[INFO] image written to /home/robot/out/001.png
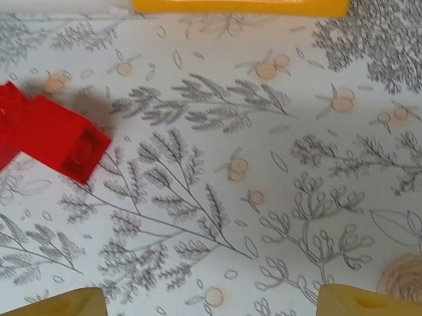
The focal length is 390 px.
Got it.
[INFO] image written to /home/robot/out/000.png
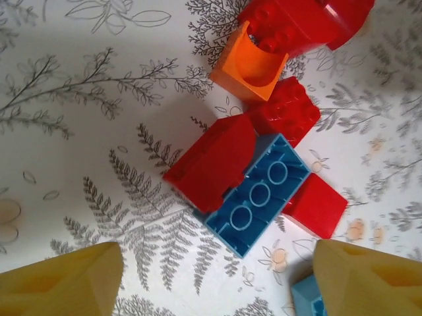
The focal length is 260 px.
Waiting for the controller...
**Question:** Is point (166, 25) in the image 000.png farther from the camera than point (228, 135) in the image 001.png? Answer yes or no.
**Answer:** no

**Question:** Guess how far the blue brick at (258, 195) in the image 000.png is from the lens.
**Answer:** about 0.144 meters

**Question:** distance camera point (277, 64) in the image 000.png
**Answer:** about 0.145 meters

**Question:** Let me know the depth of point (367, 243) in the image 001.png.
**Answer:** about 0.191 meters

